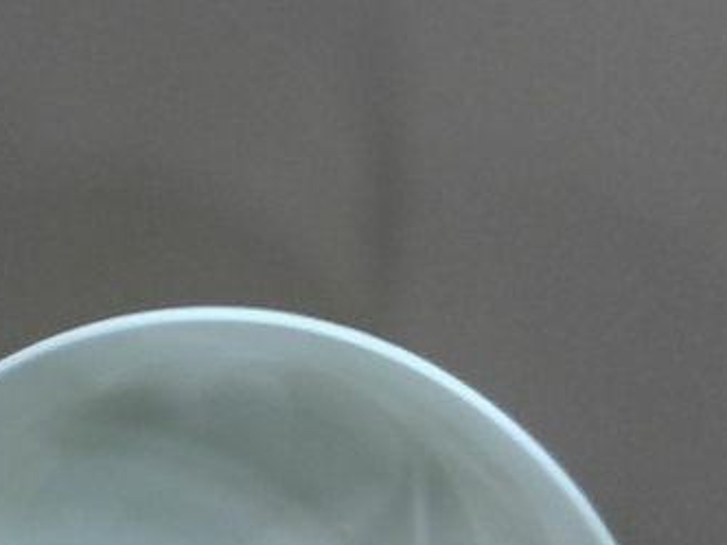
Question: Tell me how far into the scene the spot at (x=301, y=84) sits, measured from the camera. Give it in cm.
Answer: 17.9 centimetres.

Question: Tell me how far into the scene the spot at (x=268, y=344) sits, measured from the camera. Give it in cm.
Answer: 14.9 centimetres.

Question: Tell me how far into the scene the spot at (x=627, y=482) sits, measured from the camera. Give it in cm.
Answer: 18.3 centimetres.

